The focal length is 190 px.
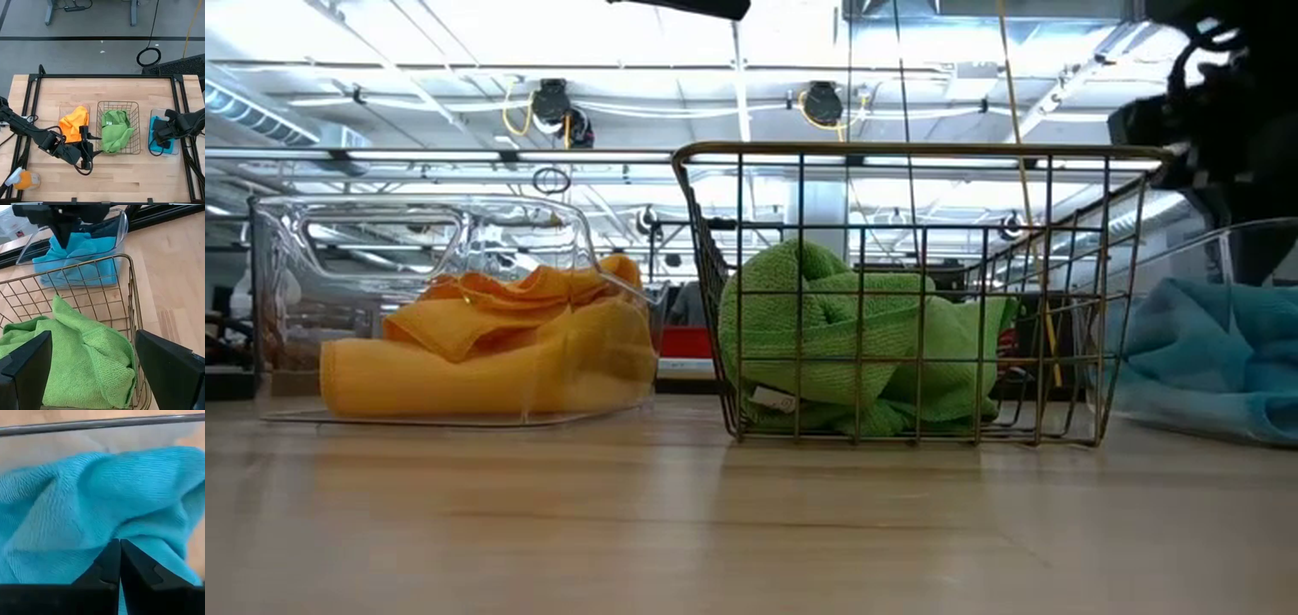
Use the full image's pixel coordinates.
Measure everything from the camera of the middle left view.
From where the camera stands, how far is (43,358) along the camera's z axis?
0.08 m

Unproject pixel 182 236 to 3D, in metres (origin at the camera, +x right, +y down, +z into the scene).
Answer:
(0.184, -0.166, 0.462)

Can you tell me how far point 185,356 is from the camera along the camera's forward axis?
0.07 meters

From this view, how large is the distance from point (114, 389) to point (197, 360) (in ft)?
0.51

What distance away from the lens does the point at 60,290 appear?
17.96 inches

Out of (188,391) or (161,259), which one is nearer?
(188,391)

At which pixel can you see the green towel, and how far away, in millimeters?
[74, 359], 284 millimeters

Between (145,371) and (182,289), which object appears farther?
(182,289)

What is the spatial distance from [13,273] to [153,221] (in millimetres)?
441

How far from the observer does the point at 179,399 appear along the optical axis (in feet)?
0.24

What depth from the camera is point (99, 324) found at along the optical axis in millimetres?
290

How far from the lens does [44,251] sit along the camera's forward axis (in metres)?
0.57

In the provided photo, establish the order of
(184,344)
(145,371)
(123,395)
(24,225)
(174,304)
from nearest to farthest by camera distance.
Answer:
(145,371) < (123,395) < (184,344) < (174,304) < (24,225)

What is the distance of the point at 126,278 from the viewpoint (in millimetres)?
426

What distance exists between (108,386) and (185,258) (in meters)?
0.33

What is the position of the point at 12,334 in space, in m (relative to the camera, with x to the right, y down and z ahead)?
(-0.169, 0.050, 0.325)

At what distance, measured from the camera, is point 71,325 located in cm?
29.7

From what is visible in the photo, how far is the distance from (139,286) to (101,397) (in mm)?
247
